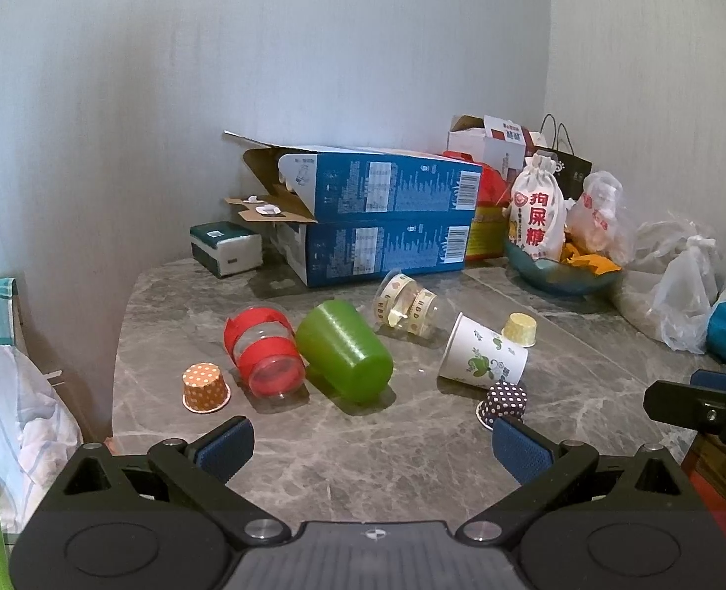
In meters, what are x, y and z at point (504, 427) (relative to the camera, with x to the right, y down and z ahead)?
(0.052, 0.048, 0.123)

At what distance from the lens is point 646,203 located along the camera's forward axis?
0.766 metres

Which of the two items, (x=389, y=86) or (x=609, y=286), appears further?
(x=389, y=86)

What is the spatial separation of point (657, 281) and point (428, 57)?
2.319ft

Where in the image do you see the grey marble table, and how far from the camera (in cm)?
(372, 460), 27.7 cm

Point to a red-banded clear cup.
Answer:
(263, 352)

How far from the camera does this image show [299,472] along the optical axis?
0.855ft

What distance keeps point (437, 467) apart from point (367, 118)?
2.384ft

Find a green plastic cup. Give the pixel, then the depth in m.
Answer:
(342,352), 0.325 m

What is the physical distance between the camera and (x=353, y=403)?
340mm

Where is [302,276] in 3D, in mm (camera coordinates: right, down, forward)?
(-96, -30, 581)

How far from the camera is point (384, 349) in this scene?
1.091 feet

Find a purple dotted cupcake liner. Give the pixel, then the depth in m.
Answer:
(505, 401), 0.306 m

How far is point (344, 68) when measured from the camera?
0.685m

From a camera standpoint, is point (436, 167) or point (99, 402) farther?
point (99, 402)

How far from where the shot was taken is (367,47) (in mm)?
684

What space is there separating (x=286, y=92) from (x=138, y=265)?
1.474ft

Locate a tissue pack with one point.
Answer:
(225,251)

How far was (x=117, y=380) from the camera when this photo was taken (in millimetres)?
336

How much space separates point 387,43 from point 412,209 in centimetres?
45.3

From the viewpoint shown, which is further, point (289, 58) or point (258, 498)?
point (289, 58)

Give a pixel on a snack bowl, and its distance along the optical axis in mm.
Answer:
(560, 271), 558 mm

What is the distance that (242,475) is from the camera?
251 mm
